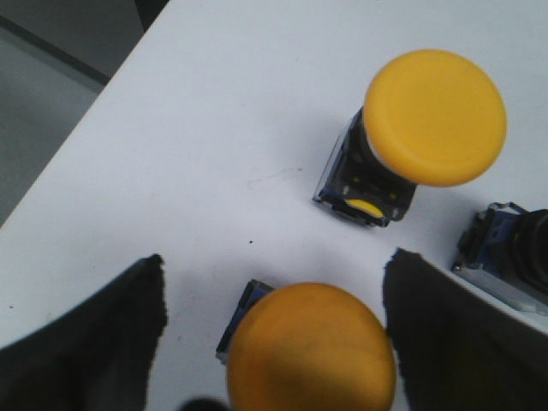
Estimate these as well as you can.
Operator: I need the width of the yellow button at (434, 115).
Robot: Best guess: 0.038 metres.
